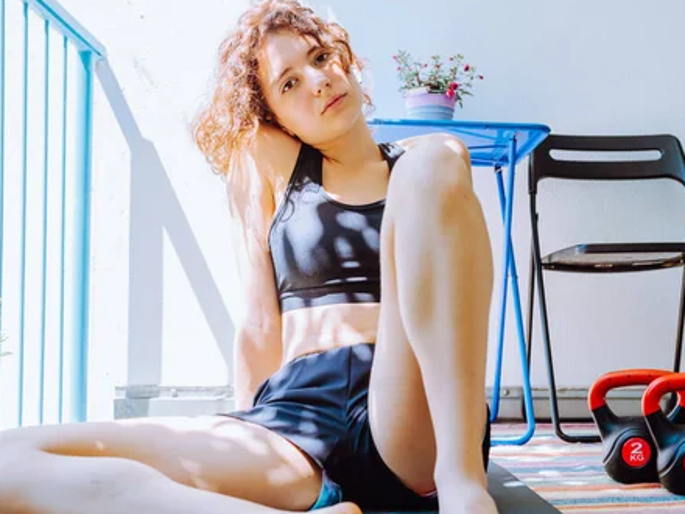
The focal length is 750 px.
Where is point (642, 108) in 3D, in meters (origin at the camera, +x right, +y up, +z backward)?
(0.98, 0.49, -2.50)

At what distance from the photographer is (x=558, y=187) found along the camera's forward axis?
8.13 feet

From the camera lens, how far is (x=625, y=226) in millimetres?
2485

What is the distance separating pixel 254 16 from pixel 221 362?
1324 mm

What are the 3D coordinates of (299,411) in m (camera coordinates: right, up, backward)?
(-0.06, -0.21, -1.03)

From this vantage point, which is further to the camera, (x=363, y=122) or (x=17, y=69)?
(x=17, y=69)

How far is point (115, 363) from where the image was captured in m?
2.32

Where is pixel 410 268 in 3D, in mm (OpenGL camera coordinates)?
(81, -14, -896)

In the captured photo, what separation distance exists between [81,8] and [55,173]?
1.85ft

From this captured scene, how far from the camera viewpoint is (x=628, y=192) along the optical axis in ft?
8.15

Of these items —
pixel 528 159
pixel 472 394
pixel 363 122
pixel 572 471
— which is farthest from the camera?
pixel 528 159

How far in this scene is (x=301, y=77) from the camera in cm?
122

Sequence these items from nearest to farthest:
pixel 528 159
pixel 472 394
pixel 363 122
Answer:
1. pixel 472 394
2. pixel 363 122
3. pixel 528 159

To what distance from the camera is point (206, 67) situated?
2389 mm

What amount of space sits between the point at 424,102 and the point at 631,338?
1.05 meters

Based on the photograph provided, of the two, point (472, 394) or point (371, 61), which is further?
point (371, 61)

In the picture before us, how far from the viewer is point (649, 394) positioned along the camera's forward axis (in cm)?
144

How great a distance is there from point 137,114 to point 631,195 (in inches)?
63.9

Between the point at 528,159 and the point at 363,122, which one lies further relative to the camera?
the point at 528,159

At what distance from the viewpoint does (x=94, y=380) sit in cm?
232

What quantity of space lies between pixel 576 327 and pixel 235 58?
1611 millimetres

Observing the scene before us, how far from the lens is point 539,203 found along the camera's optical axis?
2476 mm

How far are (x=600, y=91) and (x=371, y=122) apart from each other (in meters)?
0.97
